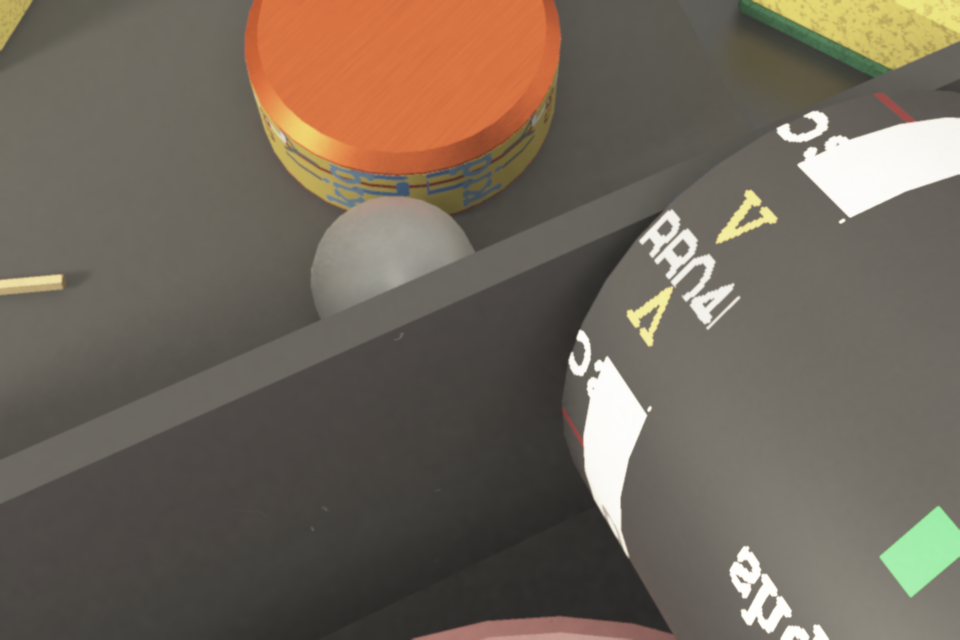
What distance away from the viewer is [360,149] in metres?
0.326

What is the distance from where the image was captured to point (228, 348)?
342 millimetres

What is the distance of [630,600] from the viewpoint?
0.314m

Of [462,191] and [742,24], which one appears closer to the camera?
[462,191]

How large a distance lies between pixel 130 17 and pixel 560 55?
13.0 centimetres

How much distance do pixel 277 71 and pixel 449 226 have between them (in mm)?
64

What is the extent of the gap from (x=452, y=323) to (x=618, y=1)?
241 mm

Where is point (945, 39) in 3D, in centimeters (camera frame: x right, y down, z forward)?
(12.6, -7.6, 34.5)

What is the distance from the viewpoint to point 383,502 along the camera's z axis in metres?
0.230

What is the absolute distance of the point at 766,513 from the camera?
0.136 m

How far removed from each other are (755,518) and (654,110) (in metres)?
0.247

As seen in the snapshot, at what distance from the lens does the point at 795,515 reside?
133 millimetres

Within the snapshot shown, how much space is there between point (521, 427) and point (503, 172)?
0.132 metres

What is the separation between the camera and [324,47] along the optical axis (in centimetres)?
33.7

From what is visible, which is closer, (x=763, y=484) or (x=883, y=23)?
(x=763, y=484)

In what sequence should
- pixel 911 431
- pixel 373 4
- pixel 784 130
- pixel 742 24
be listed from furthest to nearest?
pixel 742 24
pixel 373 4
pixel 784 130
pixel 911 431

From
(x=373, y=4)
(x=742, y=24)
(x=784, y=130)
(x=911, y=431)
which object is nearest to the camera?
(x=911, y=431)

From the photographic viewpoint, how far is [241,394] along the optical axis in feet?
0.520

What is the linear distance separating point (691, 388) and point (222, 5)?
276 mm

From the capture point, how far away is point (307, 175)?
34.6 cm

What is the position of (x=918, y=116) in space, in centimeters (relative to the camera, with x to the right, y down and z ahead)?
(5.4, -2.5, 15.8)

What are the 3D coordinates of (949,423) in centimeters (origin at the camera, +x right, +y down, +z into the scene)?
(4.6, 1.0, 12.6)
